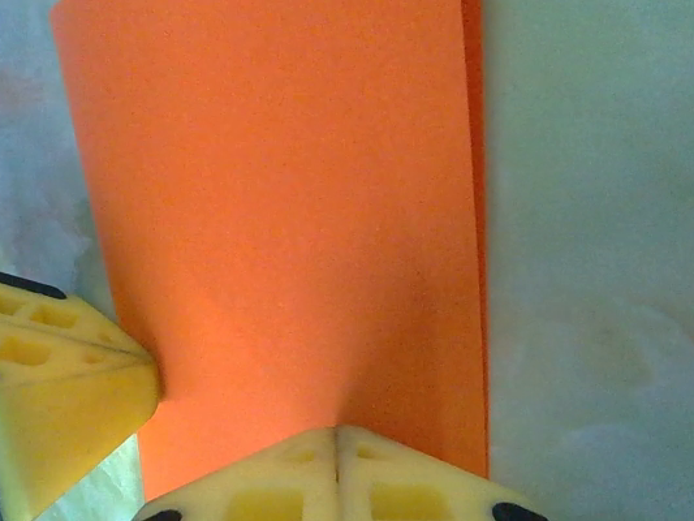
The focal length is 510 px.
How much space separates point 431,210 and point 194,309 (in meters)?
0.062

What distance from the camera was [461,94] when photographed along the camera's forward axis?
69 millimetres

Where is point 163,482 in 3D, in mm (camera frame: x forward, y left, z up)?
(138, 51, -61)

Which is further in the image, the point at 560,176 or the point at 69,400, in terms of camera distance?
the point at 69,400

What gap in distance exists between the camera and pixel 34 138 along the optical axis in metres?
0.140

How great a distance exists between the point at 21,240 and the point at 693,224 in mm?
176

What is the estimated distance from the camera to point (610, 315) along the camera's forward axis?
64mm

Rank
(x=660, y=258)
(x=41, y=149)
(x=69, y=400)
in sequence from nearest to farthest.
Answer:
(x=660, y=258) < (x=69, y=400) < (x=41, y=149)

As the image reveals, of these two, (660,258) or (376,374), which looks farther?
(376,374)

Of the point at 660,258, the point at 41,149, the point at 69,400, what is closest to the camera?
the point at 660,258

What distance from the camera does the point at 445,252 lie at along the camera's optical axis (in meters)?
0.075

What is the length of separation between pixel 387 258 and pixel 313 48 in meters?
0.035

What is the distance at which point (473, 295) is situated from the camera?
7.4 centimetres

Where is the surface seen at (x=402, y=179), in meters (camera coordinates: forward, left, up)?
(0.076, -0.008, 0.012)

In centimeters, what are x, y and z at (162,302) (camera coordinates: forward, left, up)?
(11.9, 4.4, -1.0)

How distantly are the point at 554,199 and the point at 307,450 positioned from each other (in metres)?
0.053

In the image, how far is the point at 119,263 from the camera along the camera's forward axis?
0.127 meters

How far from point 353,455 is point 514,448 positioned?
0.024m

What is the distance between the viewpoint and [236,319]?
105 millimetres

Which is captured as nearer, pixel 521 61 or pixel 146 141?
pixel 521 61

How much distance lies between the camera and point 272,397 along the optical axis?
0.104 metres

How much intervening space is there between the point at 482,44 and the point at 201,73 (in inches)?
2.15

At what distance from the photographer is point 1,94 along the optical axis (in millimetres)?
146
